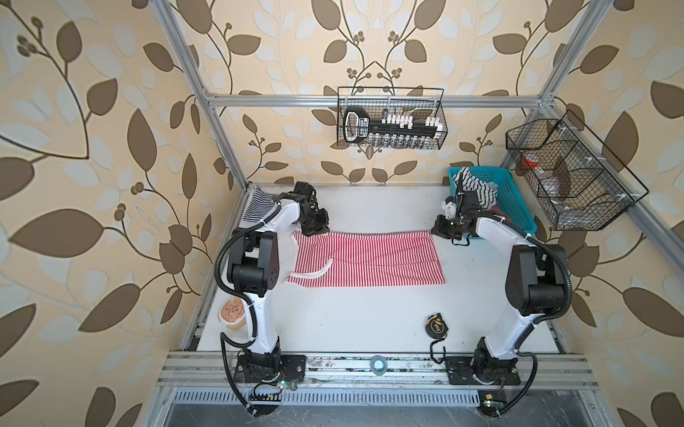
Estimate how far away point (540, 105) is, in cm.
92.7
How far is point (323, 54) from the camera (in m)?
0.835
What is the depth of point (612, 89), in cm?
69.5
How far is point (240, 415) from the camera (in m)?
0.693
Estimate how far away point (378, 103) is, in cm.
92.4
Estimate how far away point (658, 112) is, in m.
0.593
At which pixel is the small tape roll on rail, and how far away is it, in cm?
(379, 365), 76.6 cm
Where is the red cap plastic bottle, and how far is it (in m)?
(547, 179), 0.715 m
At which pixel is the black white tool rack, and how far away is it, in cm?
(389, 130), 85.1 cm
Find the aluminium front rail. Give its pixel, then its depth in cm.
(179, 370), 76.5 cm
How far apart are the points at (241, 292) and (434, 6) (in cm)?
90.1
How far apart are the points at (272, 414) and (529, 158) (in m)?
1.105
